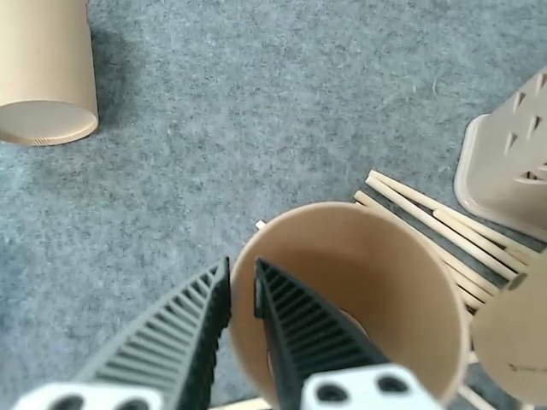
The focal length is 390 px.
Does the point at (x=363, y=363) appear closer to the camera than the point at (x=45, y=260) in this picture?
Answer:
Yes.
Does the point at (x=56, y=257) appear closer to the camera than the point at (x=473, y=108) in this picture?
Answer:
Yes.
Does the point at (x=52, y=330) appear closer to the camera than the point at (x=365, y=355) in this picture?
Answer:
No.
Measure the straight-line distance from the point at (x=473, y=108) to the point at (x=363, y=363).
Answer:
0.229 meters.
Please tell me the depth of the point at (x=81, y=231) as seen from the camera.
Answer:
0.207 meters.
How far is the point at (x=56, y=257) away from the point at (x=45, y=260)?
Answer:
0.006 meters.
